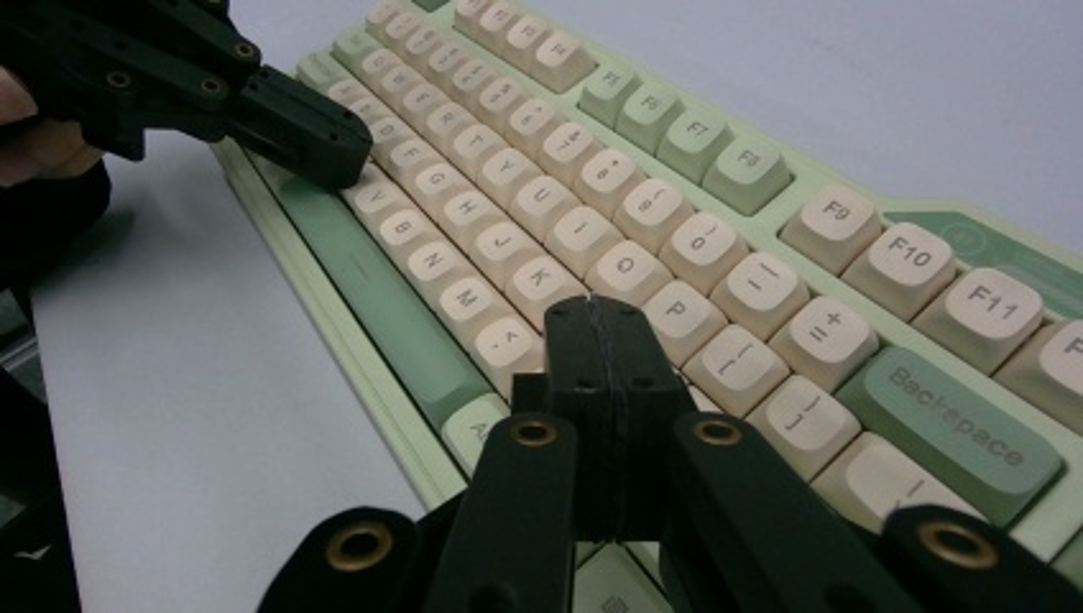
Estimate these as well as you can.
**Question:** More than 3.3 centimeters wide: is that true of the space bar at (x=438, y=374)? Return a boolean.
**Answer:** false

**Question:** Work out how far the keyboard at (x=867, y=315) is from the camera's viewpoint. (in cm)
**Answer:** ~13.0 centimeters

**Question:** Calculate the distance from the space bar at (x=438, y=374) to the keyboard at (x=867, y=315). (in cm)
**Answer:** ~10.6 centimeters

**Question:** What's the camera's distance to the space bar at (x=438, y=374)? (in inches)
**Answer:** ~5.7 inches

